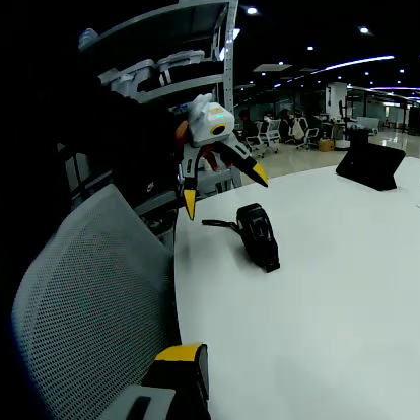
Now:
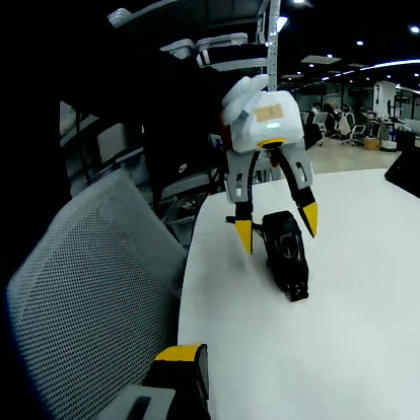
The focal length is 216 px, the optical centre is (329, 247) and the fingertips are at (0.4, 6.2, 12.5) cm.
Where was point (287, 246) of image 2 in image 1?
[259, 227]
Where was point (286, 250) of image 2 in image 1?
[259, 230]
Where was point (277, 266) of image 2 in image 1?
[252, 246]
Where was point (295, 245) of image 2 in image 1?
[265, 225]
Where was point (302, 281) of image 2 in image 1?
[274, 255]
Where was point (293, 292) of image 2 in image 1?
[267, 265]
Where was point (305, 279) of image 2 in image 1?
[276, 253]
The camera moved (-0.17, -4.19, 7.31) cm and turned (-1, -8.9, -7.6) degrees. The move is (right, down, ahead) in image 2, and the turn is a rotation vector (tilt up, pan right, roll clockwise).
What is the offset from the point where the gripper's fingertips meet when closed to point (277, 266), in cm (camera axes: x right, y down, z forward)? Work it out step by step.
Same point in image 1: (252, 246)
Lens distortion: small
Without the rotation = (252, 246) rotated by (1, 8.9, 7.6) degrees = (289, 235)
Shift in y = 235 − 266 = -31 px
Pixels from centre = 235 − 247 = -12 px
Depth = (focal length × move down − pixels from centre × move ahead) ÷ shift = (216 × (-4.19) − (-12) × 7.31) ÷ (-31) = (-905.04 − (-87.72)) ÷ (-31) = -817.32 ÷ (-31) = 26.4 cm
Right of the camera ≈ -6.5 cm
Down from the camera ≈ 2.4 cm
From the fingertips = (right, down, depth) − fingertips = (-6.5, 2.4, 26.4) − (0.4, 6.2, 12.5) = (-6.9, -3.8, 13.9) cm
Between the fingers? no
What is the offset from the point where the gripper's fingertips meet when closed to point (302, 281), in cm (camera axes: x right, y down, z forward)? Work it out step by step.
Same point in image 1: (274, 255)
Lens distortion: small
Without the rotation = (274, 255) rotated by (1, 8.9, 7.6) degrees = (308, 246)
Shift in y = 246 − 281 = -35 px
Pixels from centre = 246 − 247 = -1 px
Depth = (focal length × move down − pixels from centre × move ahead) ÷ shift = (216 × (-4.19) − (-1) × 7.31) ÷ (-35) = (-905.04 − (-7.31)) ÷ (-35) = -897.73 ÷ (-35) = 25.6 cm
Right of the camera ≈ -3.2 cm
Down from the camera ≈ 4.2 cm
From the fingertips = (right, down, depth) − fingertips = (-3.2, 4.2, 25.6) − (0.4, 6.2, 12.5) = (-3.6, -2.0, 13.1) cm
Between the fingers? no
